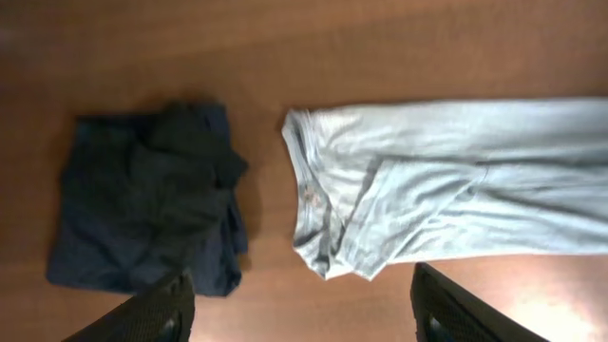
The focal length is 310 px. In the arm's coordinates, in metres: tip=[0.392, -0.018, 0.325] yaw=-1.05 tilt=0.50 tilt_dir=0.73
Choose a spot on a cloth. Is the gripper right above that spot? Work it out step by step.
Cloth: pixel (442, 180)
Where the gripper would land: (330, 204)
Error right in the image: about 0.145 m
Error up in the image: about 0.036 m
Image right, in the arm's axes = (cos(yaw), sin(yaw)) = (cos(-1.05), sin(-1.05)) = (0.498, -0.867)
Image up, in the arm's axes = (-sin(yaw), cos(yaw)) = (0.867, 0.498)
Move = error right * image right + error up * image up = 0.145 * (0.498, -0.867) + 0.036 * (0.867, 0.498) = (0.103, -0.108) m
Target = tip + move = (0.392, -0.018) + (0.103, -0.108) = (0.495, -0.126) m
Distance to move = sqrt(0.103^2 + (-0.108)^2) = 0.149 m
Lined up (within 0.02 m)? 0.149 >= 0.02, so no
